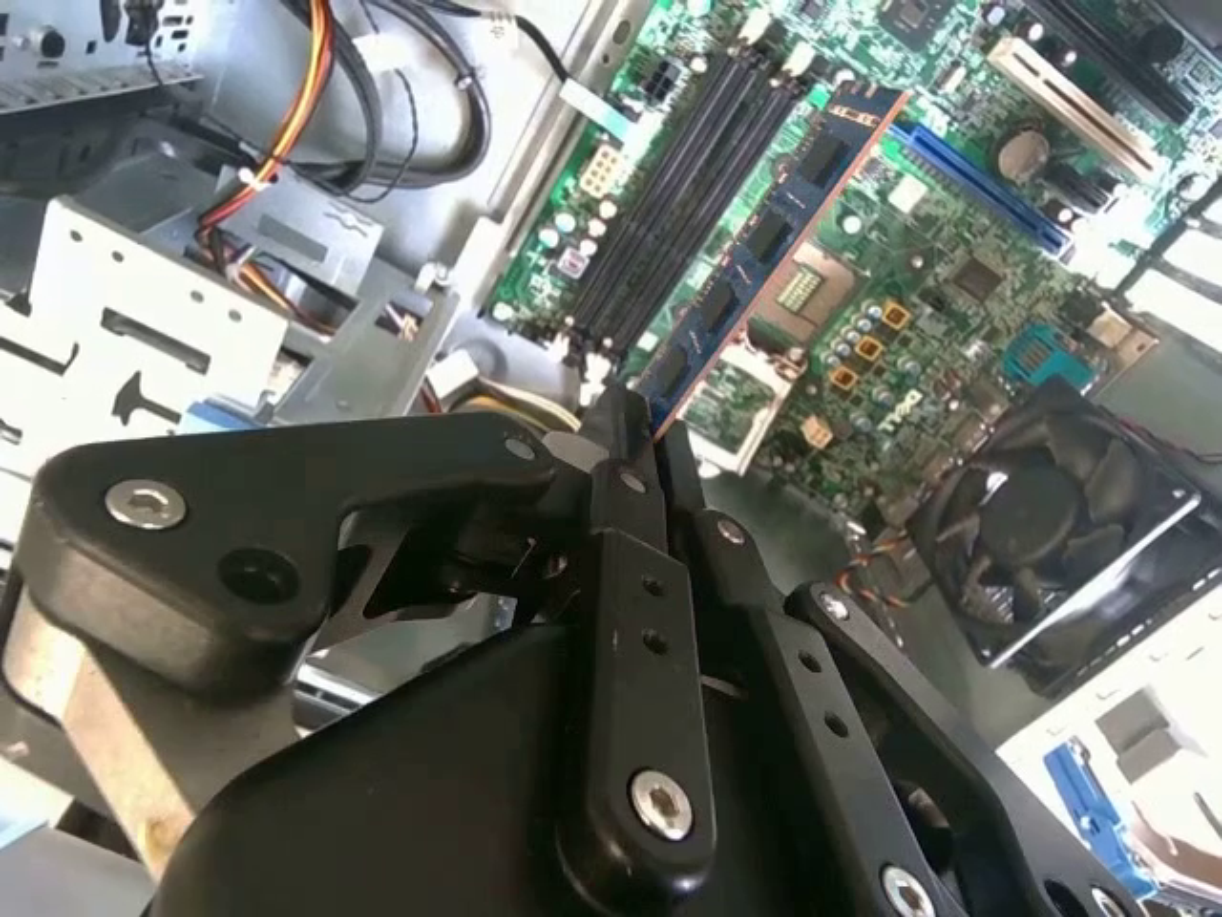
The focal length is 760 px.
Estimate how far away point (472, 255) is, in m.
0.340
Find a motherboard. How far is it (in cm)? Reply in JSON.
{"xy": [951, 281], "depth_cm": 34.2}
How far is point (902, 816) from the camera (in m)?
0.072
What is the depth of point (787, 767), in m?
0.076
